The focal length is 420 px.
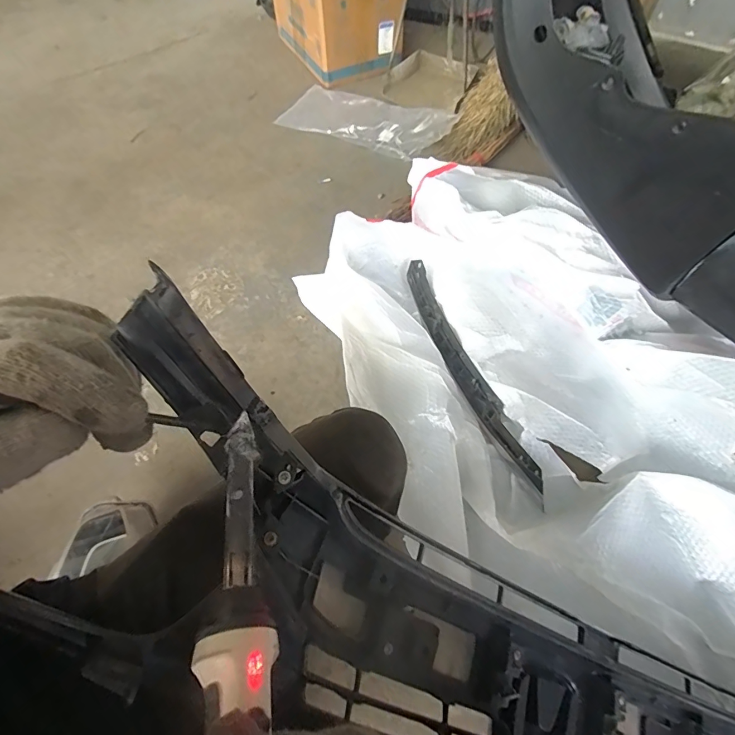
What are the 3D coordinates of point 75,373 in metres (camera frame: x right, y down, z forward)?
(-0.114, 0.002, 0.162)

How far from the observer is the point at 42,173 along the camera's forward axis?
132.9cm

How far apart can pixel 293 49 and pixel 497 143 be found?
97.4 cm

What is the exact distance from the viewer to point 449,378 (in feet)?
2.823

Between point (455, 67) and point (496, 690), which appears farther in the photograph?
point (455, 67)

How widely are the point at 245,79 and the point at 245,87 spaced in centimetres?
6.7

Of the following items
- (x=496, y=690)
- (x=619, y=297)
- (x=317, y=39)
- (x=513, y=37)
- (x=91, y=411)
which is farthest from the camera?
(x=317, y=39)

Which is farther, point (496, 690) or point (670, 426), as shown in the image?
point (670, 426)

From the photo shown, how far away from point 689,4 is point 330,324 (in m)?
2.194

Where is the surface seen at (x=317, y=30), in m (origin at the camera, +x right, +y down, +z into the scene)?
(-0.177, -1.184, 1.460)

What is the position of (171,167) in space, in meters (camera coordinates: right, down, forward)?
(-0.617, -0.631, 1.308)

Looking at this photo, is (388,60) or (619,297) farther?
(388,60)

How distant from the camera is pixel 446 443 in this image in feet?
2.550

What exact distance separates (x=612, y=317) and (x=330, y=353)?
61.3 cm

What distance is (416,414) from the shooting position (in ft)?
2.712

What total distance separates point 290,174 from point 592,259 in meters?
0.905

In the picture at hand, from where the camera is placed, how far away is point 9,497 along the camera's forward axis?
747mm

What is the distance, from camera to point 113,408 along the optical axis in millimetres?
169

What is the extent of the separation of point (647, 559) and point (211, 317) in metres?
1.005

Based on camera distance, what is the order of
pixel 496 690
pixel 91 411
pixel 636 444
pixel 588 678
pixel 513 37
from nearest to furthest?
pixel 91 411 → pixel 496 690 → pixel 588 678 → pixel 513 37 → pixel 636 444

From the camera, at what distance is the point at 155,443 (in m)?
0.834

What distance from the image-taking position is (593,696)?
0.502 metres

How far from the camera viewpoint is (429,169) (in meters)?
0.967
